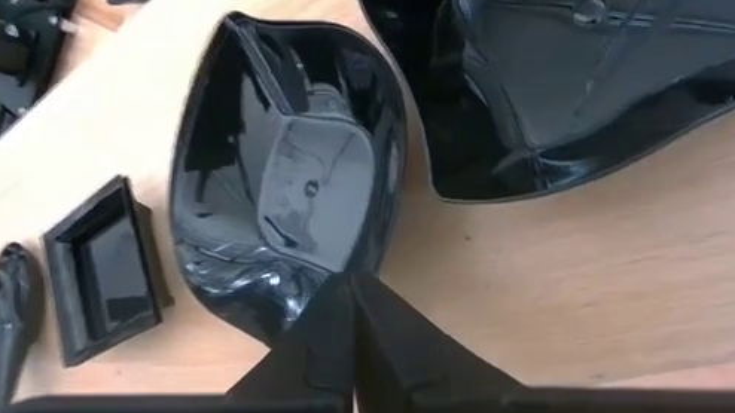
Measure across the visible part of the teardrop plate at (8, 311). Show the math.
True span ≈ 7.6 cm
Edge pixels: (14, 244), (14, 392)
Span in the image = 392 - 244 = 148 px
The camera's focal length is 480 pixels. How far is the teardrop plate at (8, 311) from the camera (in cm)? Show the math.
Depth = focal length * true span / span in the image = 480 * 7.6 / 148 = 24.6 cm
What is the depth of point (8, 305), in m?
0.248
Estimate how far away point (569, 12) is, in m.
0.123
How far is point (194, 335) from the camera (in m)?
0.186
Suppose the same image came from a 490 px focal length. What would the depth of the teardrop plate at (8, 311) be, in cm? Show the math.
Depth = focal length * true span / span in the image = 490 * 7.6 / 148 = 25.2 cm
